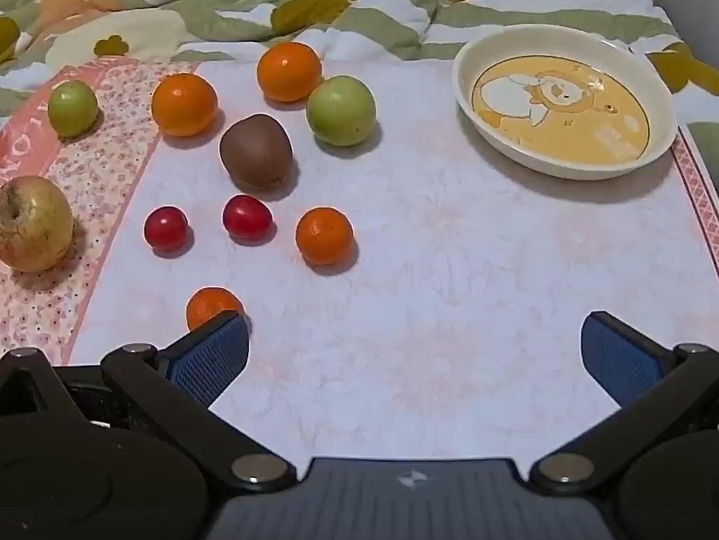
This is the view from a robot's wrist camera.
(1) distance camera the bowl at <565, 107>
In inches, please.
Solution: 17.7 in
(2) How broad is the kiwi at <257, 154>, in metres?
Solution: 0.052 m
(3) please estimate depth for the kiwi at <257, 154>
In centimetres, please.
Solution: 36.6 cm
